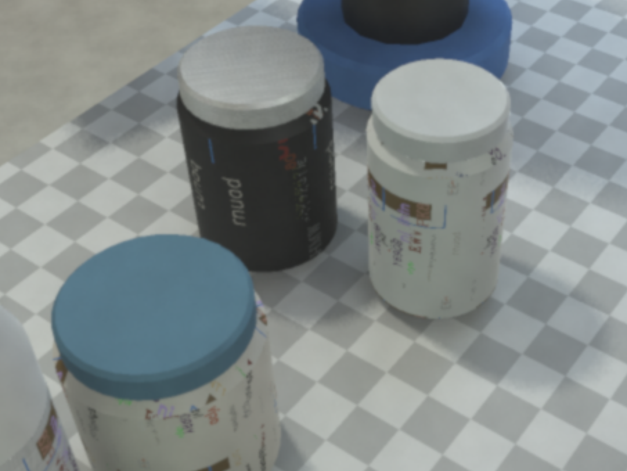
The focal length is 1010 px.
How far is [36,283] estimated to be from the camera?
553 millimetres

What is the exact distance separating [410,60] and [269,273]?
0.174 meters

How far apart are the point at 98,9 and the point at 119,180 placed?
1423mm

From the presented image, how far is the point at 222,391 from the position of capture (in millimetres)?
390

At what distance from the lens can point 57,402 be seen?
49.4 centimetres

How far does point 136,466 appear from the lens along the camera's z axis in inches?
16.03

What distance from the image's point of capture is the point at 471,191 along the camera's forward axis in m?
0.455

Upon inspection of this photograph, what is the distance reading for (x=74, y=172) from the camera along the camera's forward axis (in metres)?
0.619

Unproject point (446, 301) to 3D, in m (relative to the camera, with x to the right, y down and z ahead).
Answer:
(0.067, 0.033, 0.502)

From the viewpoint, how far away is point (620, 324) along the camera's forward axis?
1.669ft

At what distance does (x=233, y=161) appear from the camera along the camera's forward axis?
49.1cm

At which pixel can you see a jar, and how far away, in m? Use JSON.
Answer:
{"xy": [438, 186], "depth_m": 0.450}

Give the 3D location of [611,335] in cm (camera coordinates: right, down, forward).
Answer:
(15.2, 5.1, 50.4)
